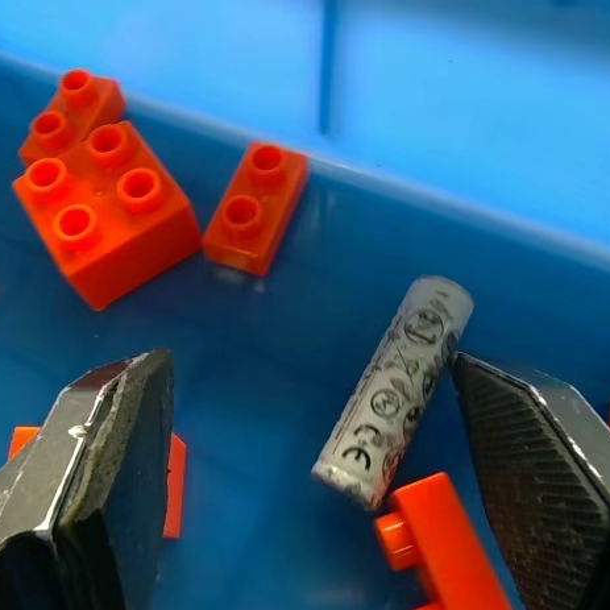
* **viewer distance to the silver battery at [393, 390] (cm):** 10
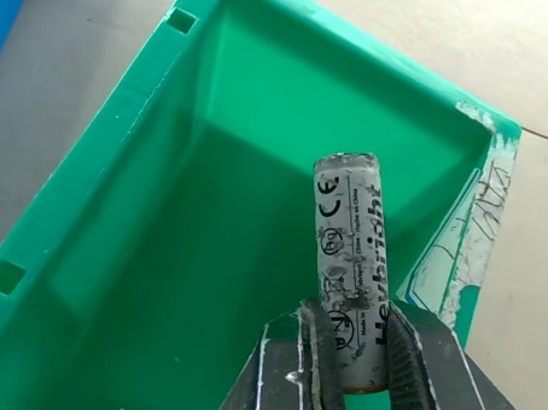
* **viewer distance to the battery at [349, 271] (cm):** 10
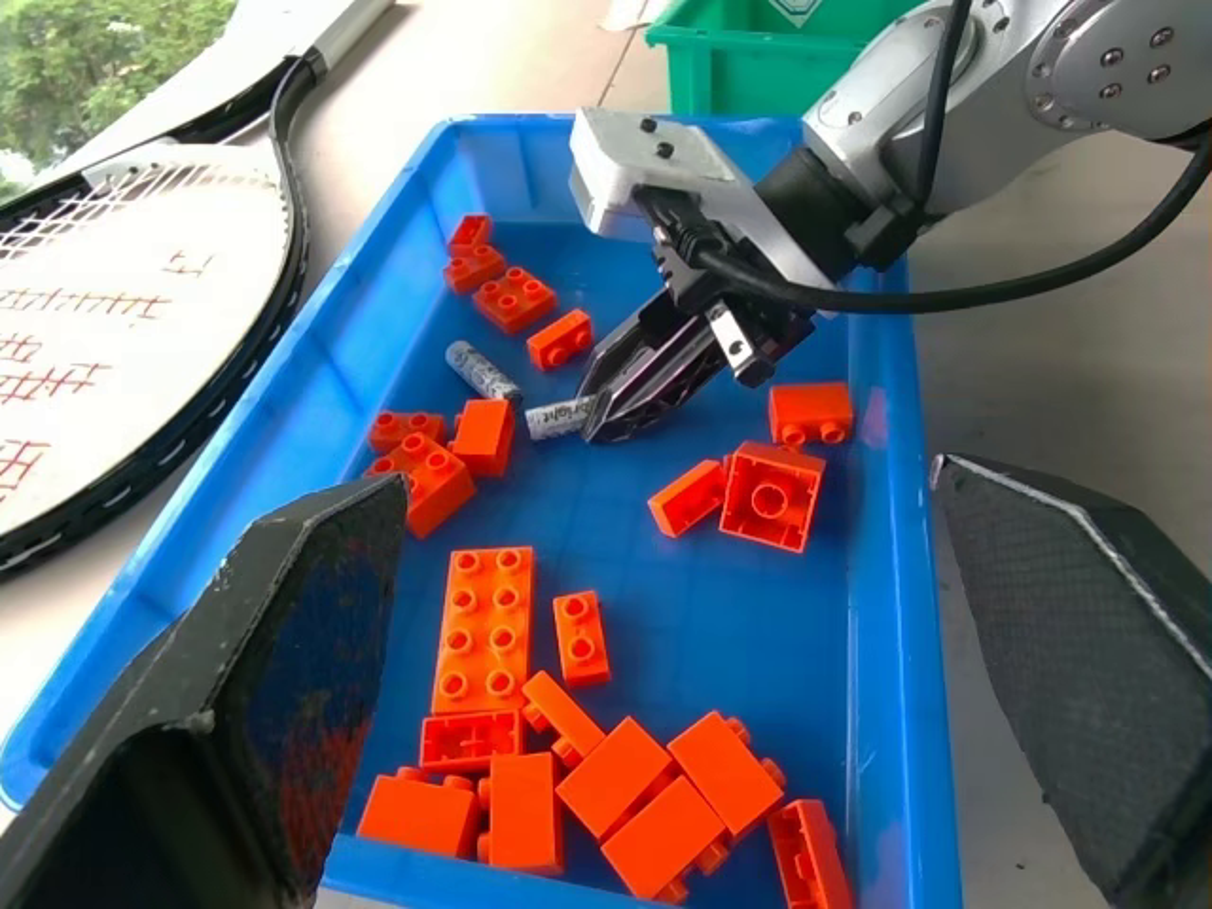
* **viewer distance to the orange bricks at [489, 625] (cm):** 25
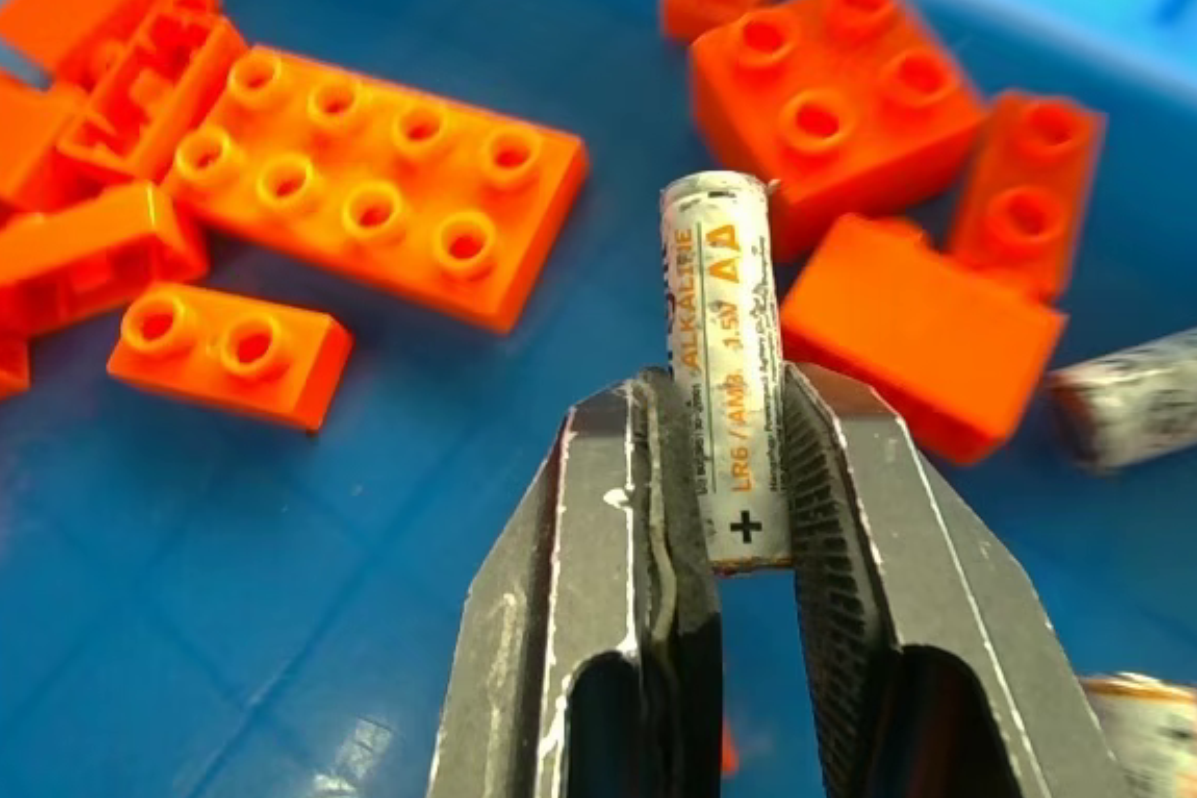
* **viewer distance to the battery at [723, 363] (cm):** 9
